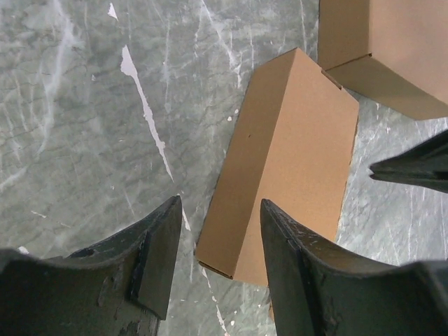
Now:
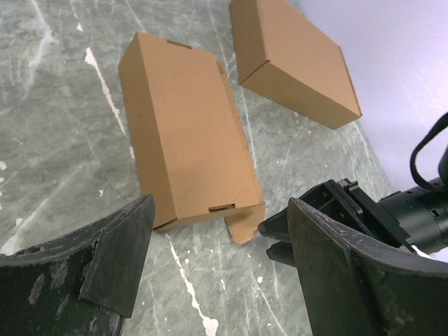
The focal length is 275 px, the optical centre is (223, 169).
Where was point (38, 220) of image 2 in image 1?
hidden
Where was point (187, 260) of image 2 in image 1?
[232, 322]
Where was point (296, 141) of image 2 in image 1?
[371, 145]
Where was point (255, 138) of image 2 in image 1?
hidden
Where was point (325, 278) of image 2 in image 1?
on the gripper
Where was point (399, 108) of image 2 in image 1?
out of view
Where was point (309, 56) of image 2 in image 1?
[423, 30]
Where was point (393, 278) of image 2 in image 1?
on the gripper
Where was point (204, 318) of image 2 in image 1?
out of view
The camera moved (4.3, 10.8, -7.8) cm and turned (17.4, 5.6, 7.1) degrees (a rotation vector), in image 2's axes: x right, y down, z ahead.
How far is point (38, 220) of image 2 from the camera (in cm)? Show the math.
Match in image 1: hidden, so can't triangulate
Estimated depth ≈ 20.2 cm
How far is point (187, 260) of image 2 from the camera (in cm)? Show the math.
Match in image 1: (232, 322)
Lens distortion: small
With the camera's turn undone = (232, 322) rotated by (-17.4, -5.6, -7.1) degrees = (234, 457)
Shift in y = 457 − 260 = 197 px
Pixels from centre = 457 − 169 = 288 px
Depth = (focal length × move down − pixels from centre × move ahead) ÷ shift = (275 × 10.8 − 288 × (-7.8)) ÷ 197 = (2970 − (-2246.4)) ÷ 197 = 5216.4 ÷ 197 = 26.5 cm
